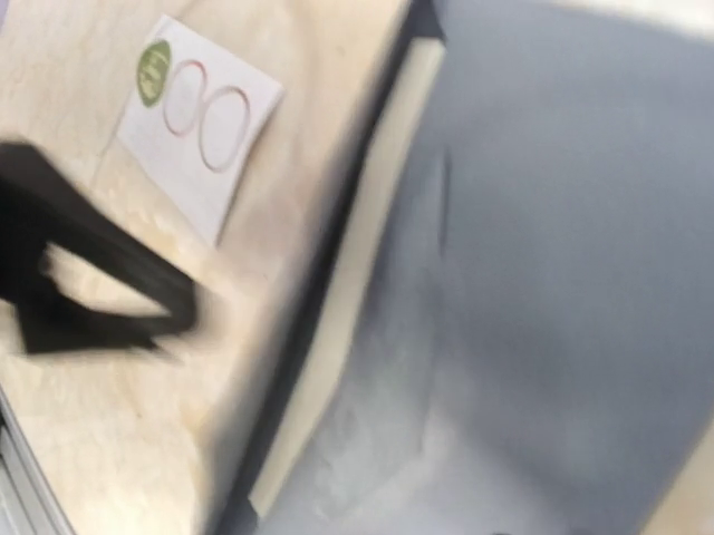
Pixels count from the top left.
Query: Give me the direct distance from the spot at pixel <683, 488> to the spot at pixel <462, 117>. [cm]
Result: 10.1
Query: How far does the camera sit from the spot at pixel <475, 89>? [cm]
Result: 14.0
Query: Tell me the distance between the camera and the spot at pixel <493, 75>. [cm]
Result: 13.7
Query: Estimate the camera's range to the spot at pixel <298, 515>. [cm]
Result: 17.2
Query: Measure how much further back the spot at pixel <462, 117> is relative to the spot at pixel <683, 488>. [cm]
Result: 4.0
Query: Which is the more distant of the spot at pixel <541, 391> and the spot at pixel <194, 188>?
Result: spot at pixel <194, 188>
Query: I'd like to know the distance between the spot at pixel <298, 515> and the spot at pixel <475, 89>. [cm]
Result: 13.8
